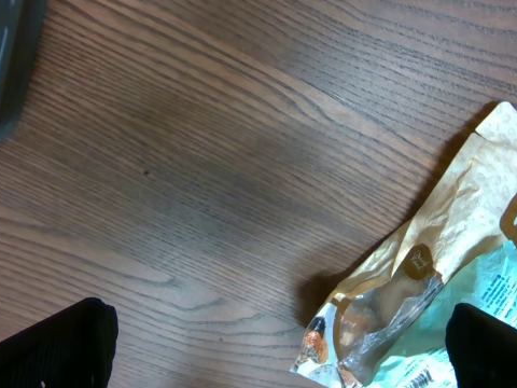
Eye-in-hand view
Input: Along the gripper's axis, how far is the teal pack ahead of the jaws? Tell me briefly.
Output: 0.085 m ahead.
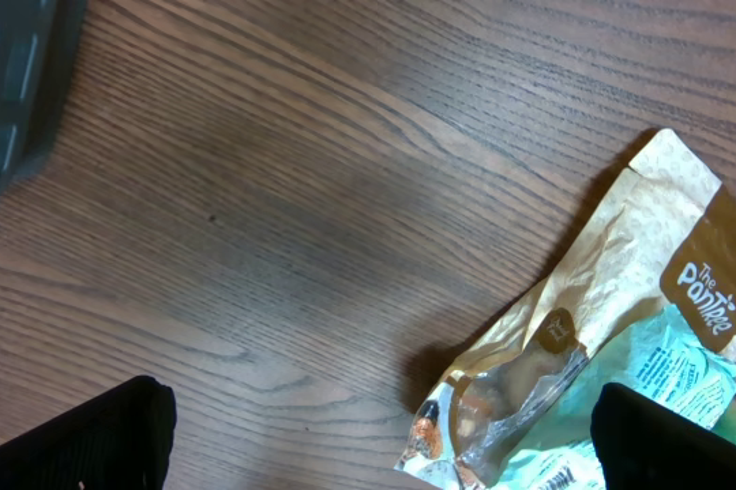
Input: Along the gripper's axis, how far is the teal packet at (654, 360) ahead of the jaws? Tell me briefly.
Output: 0.085 m ahead.
